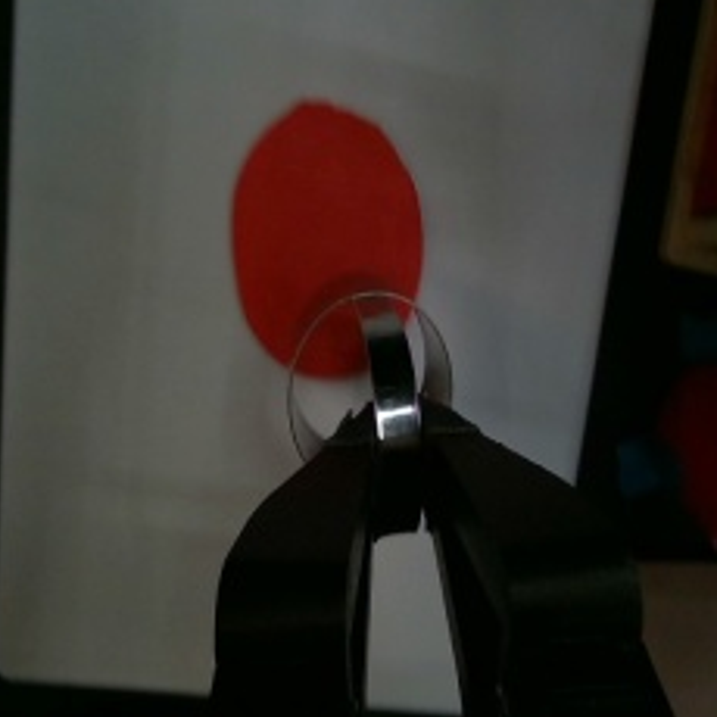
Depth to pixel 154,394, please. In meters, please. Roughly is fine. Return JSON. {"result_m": 0.23}
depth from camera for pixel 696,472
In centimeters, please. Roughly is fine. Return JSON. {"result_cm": 21}
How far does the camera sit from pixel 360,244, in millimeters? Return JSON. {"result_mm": 230}
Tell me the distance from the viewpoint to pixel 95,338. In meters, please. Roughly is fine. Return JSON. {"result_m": 0.22}
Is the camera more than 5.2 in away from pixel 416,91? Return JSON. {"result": true}
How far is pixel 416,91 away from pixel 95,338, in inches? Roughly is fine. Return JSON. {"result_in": 7}
